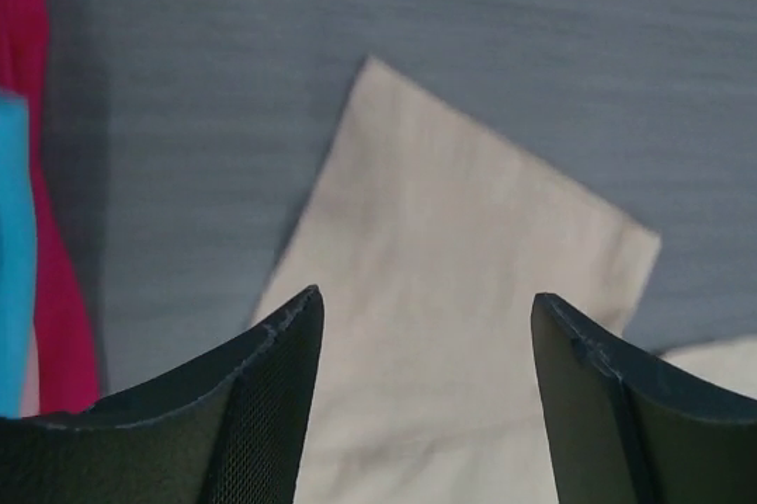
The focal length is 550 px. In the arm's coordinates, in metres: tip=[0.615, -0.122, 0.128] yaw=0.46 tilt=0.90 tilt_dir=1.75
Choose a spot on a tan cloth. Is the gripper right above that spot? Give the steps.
Tan cloth: pixel (434, 226)
Going straight down, the gripper lands at: (354, 263)
Error right in the image ≈ 0.038 m
Error up in the image ≈ 0.017 m
Image right, in the arm's axes = (cos(yaw), sin(yaw)) = (cos(0.46), sin(0.46)) = (0.896, 0.444)
Image up, in the arm's axes = (-sin(yaw), cos(yaw)) = (-0.444, 0.896)
Move = error right × image right + error up × image up = 0.038 × (0.896, 0.444) + 0.017 × (-0.444, 0.896) = (0.027, 0.032) m
New position = tip + move = (0.615, -0.122) + (0.027, 0.032) = (0.642, -0.090) m
Distance to move = √(0.027² + 0.032²) = 0.042 m
Lined up (within 0.02 m)? 0.042 ≥ 0.02, so no
